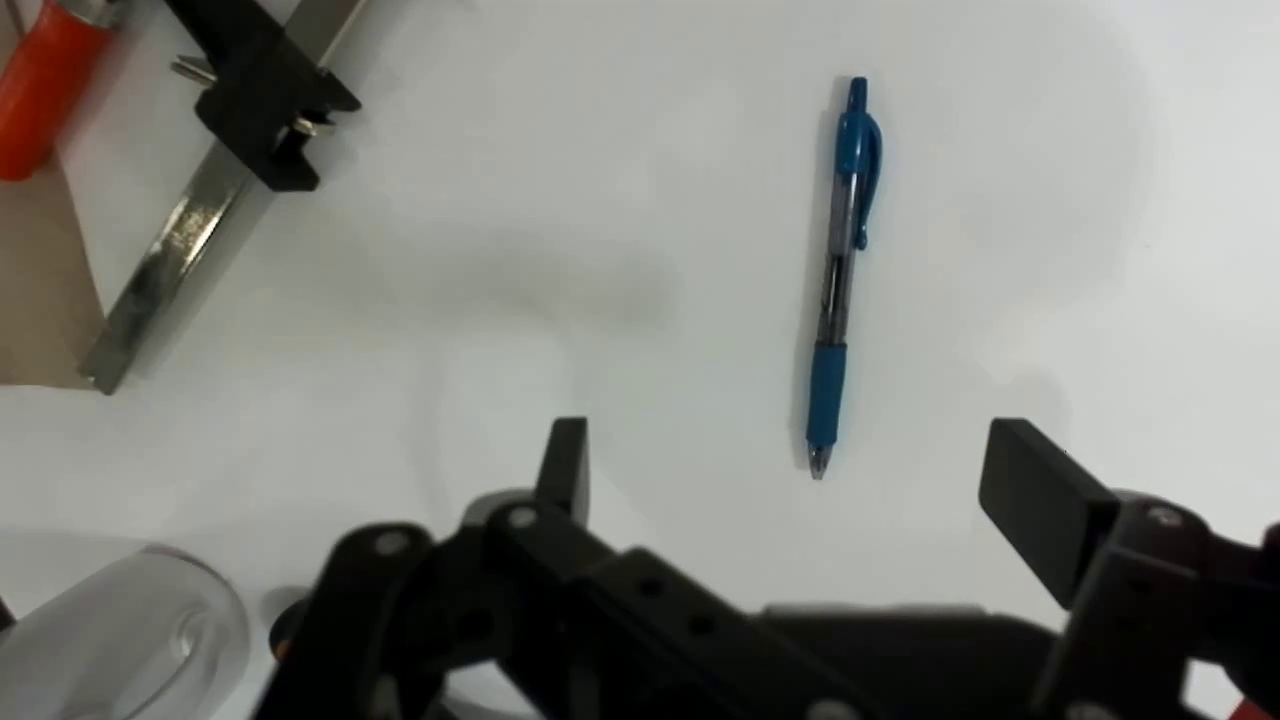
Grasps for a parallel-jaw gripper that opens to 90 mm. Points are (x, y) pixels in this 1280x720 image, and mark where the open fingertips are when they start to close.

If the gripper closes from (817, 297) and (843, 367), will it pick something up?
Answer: No

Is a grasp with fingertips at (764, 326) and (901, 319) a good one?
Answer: Yes

